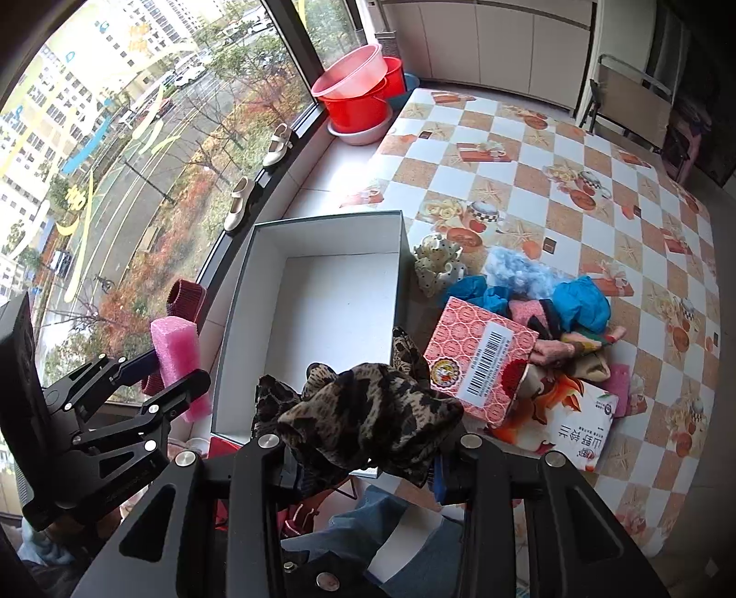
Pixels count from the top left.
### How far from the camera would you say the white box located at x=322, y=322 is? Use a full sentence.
Measured from the camera, the white box located at x=322, y=322 is 15.4 inches away.

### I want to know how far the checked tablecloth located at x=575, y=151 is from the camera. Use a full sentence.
From where the picture was taken, the checked tablecloth located at x=575, y=151 is about 14.7 inches away.

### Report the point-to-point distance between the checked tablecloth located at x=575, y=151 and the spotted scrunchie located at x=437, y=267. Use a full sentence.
A string stretched from the checked tablecloth located at x=575, y=151 to the spotted scrunchie located at x=437, y=267 would measure 15.8 inches.

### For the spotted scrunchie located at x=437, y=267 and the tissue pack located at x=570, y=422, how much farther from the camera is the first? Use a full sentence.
Seen from the camera, the spotted scrunchie located at x=437, y=267 lies further off than the tissue pack located at x=570, y=422 by about 4.8 inches.

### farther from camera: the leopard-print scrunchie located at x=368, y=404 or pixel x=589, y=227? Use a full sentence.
Between pixel x=589, y=227 and the leopard-print scrunchie located at x=368, y=404, the one that lies farther from the camera is pixel x=589, y=227.

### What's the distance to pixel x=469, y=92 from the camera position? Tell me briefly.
Looking through the camera, pixel x=469, y=92 is about 47.0 inches away.

